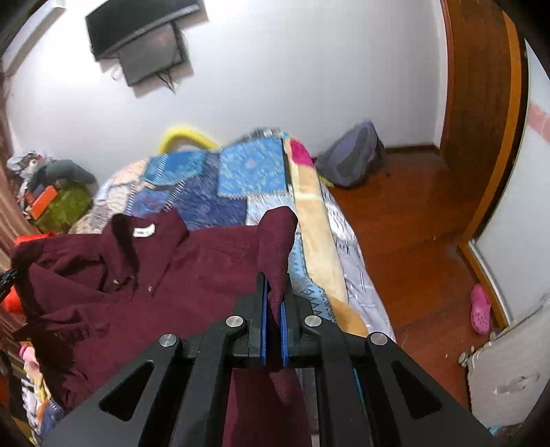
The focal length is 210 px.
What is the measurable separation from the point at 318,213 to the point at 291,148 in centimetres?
24.2

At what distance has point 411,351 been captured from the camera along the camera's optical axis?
563 mm

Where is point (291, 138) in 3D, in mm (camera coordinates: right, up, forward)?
(77, 294, 649)

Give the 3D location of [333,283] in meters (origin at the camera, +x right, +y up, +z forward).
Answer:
(0.124, -0.107, 0.379)

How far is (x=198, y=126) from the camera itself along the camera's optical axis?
3.959 ft

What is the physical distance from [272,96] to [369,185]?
84.0 cm

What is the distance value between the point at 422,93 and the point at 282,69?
3.750ft

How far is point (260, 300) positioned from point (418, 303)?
924 millimetres

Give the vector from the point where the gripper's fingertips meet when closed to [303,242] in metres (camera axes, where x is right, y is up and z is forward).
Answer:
(0.076, 0.003, 0.321)

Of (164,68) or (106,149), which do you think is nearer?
(164,68)

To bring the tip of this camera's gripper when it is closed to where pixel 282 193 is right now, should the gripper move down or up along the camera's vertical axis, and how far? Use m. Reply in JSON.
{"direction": "up", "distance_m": 0.130}

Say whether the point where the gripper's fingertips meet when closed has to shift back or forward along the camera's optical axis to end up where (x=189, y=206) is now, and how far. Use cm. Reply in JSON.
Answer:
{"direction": "forward", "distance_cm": 38.4}

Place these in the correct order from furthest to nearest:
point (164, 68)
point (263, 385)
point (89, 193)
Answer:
1. point (89, 193)
2. point (164, 68)
3. point (263, 385)

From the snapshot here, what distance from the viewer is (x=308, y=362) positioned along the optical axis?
0.206ft

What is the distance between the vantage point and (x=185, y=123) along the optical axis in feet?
3.85

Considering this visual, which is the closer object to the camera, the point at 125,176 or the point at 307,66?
the point at 125,176

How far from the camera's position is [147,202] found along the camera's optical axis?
1.660 feet

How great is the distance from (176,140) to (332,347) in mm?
1451

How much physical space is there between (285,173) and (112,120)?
1.32m

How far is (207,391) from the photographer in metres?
0.04

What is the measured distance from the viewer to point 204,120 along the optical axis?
118.7cm

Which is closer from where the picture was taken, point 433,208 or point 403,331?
point 403,331

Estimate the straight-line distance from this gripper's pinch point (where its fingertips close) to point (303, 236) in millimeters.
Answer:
343

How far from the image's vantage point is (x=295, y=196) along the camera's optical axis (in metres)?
0.56

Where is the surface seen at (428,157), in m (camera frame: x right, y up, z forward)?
(1.409, 0.615, 1.384)

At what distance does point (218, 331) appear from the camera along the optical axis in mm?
68

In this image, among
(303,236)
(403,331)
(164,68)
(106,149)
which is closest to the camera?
(303,236)
